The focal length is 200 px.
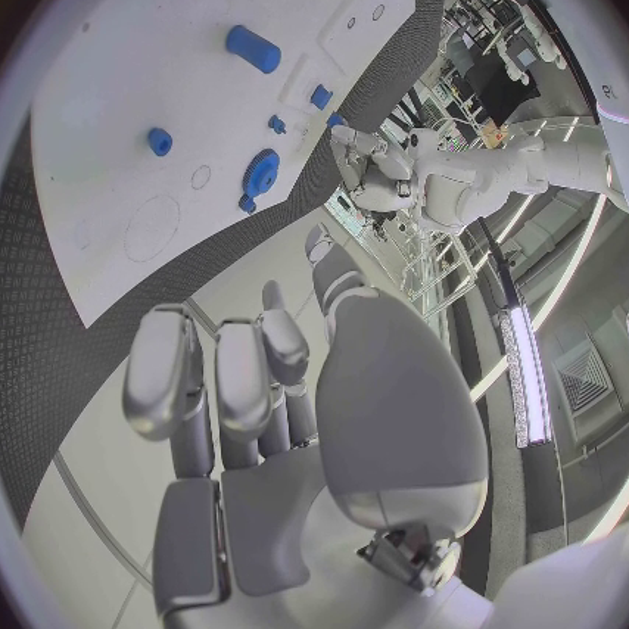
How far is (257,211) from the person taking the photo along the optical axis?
34.8cm

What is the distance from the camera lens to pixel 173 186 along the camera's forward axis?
0.145 meters

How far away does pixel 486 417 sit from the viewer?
1680 mm

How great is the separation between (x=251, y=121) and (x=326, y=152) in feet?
0.955

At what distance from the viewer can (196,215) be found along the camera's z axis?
0.206 meters

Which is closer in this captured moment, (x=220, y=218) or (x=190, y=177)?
(x=190, y=177)

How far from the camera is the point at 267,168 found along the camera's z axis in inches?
9.57

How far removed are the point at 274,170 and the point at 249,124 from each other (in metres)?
0.083

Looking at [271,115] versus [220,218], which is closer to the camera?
[271,115]

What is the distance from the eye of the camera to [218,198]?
0.221 meters

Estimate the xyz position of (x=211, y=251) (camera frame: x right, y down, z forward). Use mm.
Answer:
(-171, -85, 301)

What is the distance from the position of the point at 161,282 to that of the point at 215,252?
0.381 feet

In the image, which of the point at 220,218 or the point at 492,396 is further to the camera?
the point at 492,396

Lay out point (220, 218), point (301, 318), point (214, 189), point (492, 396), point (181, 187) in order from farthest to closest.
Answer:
point (492, 396) > point (301, 318) > point (220, 218) > point (214, 189) > point (181, 187)

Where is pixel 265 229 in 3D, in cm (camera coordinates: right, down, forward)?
(-11.8, -16.6, 46.0)

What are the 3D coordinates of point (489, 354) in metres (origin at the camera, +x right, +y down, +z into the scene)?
(2.337, 0.395, 2.007)

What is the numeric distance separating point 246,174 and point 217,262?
0.166 metres

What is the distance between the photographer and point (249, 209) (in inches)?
10.84

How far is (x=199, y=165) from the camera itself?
0.518 ft

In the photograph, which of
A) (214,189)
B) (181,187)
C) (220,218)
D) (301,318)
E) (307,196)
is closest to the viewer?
(181,187)

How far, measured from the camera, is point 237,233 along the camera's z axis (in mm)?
349

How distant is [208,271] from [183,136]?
0.246 meters

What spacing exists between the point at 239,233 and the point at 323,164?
10.32 inches
